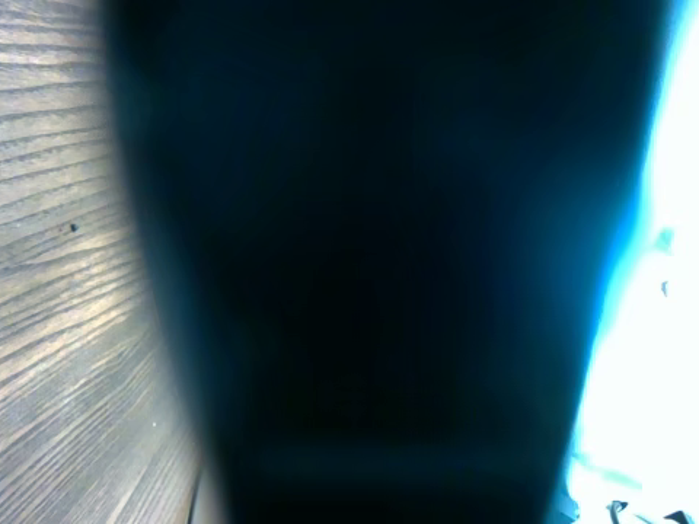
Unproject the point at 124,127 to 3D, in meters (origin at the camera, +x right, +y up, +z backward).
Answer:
(-0.124, 0.075, -0.272)

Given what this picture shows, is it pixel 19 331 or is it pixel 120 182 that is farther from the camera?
pixel 120 182

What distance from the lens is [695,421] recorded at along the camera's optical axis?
3.298 ft

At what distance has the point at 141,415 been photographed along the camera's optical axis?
31.5 cm

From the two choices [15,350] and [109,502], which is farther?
[109,502]

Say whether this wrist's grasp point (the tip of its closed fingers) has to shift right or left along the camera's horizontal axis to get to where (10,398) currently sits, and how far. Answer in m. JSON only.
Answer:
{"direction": "left", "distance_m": 0.148}

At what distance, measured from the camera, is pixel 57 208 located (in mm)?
231

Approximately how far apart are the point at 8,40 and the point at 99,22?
0.065 meters

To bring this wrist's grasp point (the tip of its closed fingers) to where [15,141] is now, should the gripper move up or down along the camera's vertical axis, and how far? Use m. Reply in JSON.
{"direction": "up", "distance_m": 0.083}

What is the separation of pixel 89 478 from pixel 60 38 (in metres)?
0.222

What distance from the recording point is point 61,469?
24.0cm

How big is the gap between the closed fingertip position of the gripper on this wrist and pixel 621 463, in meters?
1.251

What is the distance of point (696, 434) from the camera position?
1014 millimetres

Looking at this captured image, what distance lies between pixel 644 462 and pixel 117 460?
46.76 inches

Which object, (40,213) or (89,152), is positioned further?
(89,152)

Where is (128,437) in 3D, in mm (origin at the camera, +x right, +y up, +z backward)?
(-135, -108, -301)

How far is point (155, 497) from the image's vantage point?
0.336m

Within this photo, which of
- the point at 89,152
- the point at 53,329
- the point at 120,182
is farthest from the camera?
the point at 120,182

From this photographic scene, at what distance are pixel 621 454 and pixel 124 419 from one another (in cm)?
115.1

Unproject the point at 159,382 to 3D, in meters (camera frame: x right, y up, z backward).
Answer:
(-0.131, -0.083, -0.338)

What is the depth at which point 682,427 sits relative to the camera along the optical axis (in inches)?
39.89

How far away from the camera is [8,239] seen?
0.203m

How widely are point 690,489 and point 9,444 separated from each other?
53.94 inches

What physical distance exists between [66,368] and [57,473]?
0.050 m

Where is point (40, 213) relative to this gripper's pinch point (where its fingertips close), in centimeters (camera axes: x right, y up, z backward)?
(-14.3, 5.6, -12.4)

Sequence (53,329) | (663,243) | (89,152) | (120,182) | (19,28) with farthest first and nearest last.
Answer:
1. (663,243)
2. (120,182)
3. (89,152)
4. (53,329)
5. (19,28)

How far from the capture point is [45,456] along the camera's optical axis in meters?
0.230
